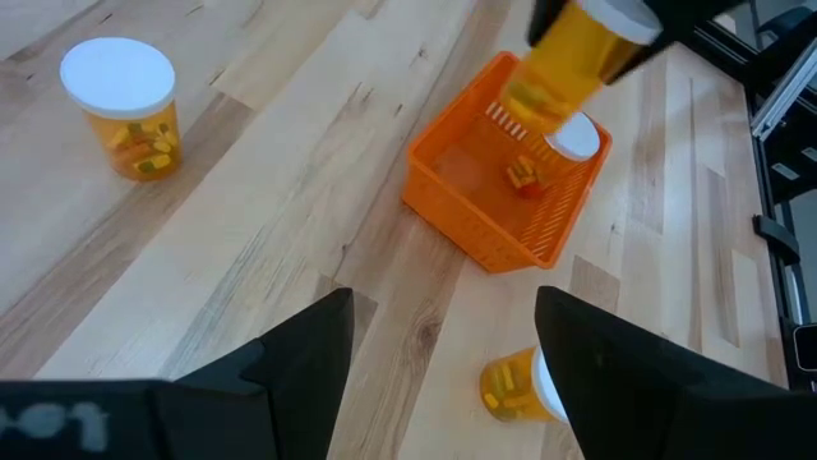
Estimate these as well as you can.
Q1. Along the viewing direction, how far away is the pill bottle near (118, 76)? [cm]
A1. 19.0 centimetres

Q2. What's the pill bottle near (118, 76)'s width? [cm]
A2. 4.6 centimetres

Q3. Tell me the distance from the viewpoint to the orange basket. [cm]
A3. 35.3 centimetres

